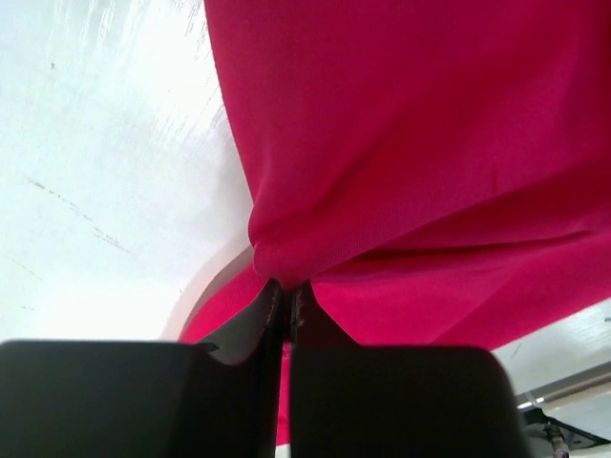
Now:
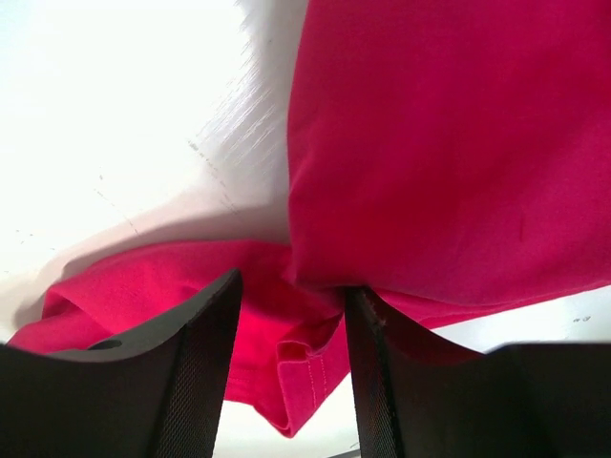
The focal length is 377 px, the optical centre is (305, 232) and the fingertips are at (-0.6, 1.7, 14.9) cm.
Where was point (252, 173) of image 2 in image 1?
[122, 198]
